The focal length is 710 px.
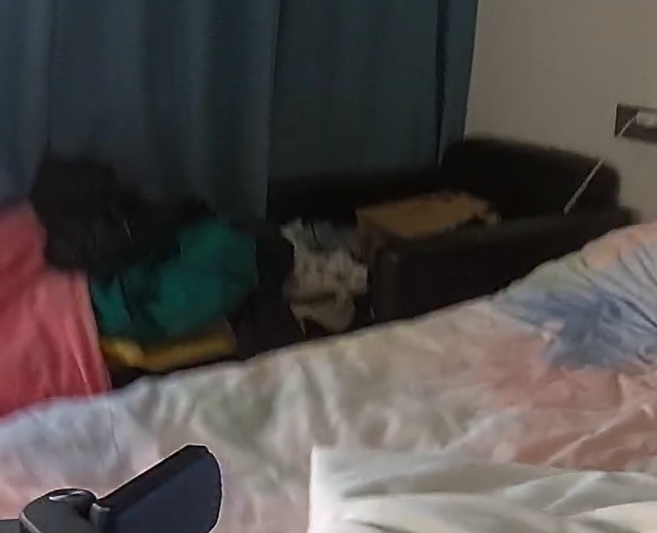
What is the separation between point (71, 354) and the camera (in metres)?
1.247

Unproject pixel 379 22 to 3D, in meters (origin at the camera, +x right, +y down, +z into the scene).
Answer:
(0.127, -0.674, 1.889)

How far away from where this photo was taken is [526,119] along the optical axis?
1.846m

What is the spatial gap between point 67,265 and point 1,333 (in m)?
0.209

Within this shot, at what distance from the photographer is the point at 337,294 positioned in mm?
1468

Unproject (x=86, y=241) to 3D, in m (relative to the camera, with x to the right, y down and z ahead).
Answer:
(-0.504, -0.052, 1.416)

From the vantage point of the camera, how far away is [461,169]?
6.548 feet

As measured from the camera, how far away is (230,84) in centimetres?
177.0

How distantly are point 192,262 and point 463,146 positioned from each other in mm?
976

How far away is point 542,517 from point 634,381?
42.1 cm

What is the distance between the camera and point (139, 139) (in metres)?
1.702

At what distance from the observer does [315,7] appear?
180.2cm

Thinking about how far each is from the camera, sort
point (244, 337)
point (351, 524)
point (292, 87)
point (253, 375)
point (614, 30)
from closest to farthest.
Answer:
point (351, 524) → point (253, 375) → point (244, 337) → point (614, 30) → point (292, 87)

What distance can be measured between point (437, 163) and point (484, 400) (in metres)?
1.389

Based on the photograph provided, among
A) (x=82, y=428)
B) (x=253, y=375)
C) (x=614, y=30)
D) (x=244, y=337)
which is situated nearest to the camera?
(x=82, y=428)

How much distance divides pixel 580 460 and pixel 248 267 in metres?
0.841

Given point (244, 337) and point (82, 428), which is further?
point (244, 337)

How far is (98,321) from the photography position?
132.4 cm

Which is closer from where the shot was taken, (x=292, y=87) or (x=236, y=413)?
(x=236, y=413)

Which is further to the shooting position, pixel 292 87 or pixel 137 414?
pixel 292 87

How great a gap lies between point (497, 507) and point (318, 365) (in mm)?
398

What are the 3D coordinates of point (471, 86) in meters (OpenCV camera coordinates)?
(0.407, -0.529, 2.016)

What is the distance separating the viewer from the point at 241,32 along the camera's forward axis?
5.707ft
